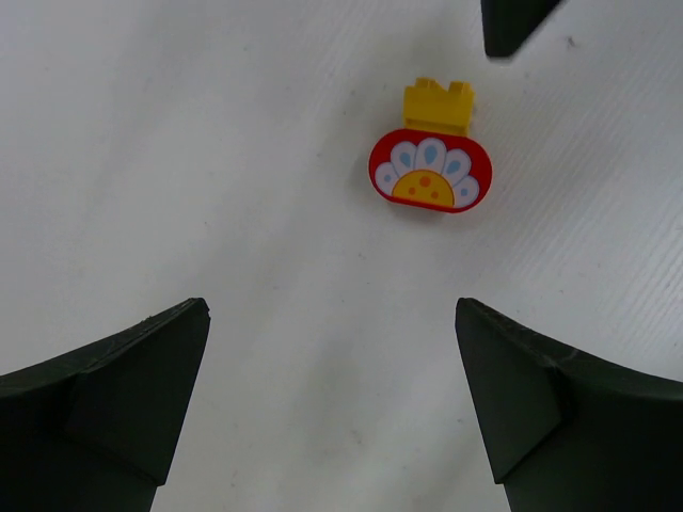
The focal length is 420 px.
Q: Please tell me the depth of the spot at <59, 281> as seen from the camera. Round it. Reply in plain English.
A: Somewhere near 0.32 m.
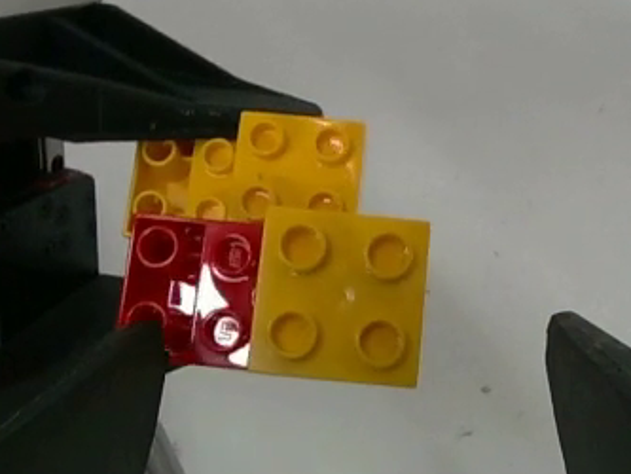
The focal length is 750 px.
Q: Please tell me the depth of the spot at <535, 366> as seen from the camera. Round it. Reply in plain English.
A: Somewhere near 0.40 m.
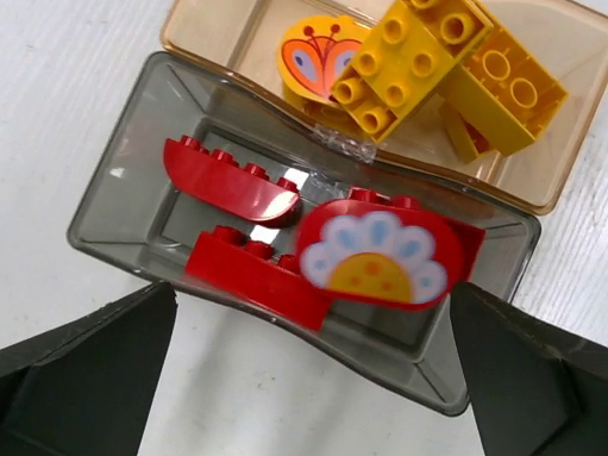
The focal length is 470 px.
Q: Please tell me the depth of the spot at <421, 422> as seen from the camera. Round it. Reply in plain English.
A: Somewhere near 0.22 m.
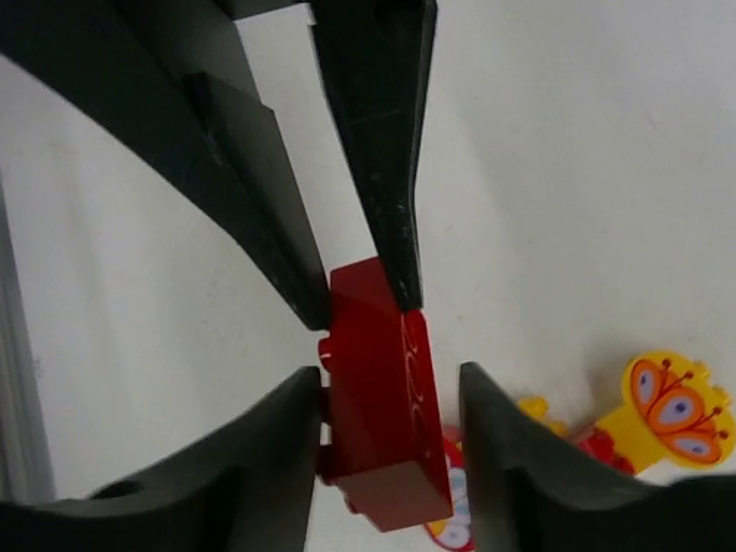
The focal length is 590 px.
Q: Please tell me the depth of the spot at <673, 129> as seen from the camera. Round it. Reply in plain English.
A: Somewhere near 0.36 m.
